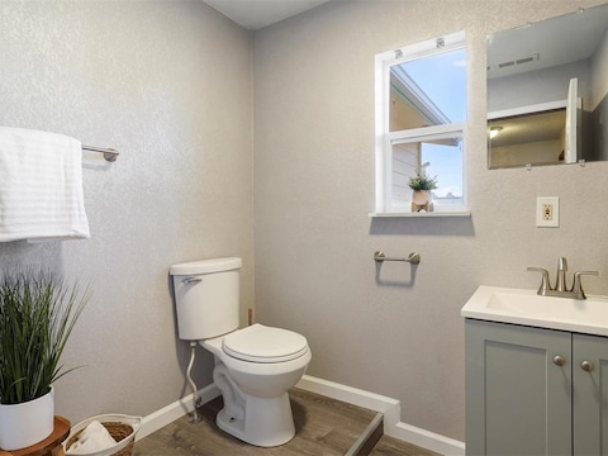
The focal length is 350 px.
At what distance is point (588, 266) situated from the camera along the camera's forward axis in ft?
4.47

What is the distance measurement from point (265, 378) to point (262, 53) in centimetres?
193

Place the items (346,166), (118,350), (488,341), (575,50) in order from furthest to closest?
(346,166), (118,350), (575,50), (488,341)

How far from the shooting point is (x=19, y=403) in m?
1.19

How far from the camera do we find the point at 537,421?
1.08m

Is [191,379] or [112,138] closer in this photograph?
[112,138]

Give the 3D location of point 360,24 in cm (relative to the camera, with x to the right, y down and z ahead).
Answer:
(31, -110, 190)

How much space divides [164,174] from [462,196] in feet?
4.98

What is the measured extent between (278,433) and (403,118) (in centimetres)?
171

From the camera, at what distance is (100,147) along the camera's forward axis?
159cm

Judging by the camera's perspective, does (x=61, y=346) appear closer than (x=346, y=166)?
Yes

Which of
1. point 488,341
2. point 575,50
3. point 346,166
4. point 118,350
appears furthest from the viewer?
point 346,166

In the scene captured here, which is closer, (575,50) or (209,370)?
(575,50)

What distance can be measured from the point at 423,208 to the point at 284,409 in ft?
3.89

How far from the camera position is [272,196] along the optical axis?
225 cm

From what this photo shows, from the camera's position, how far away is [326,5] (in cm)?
202

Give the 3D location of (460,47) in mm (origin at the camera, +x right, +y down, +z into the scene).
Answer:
(769, -884, 1699)

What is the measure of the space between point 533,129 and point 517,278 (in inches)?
25.1

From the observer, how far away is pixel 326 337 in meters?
2.06

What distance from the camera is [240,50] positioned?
89.0 inches

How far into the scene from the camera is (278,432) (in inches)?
64.4

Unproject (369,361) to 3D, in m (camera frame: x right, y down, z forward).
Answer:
(0.36, 0.73, 1.90)

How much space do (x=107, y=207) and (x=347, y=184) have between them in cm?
118
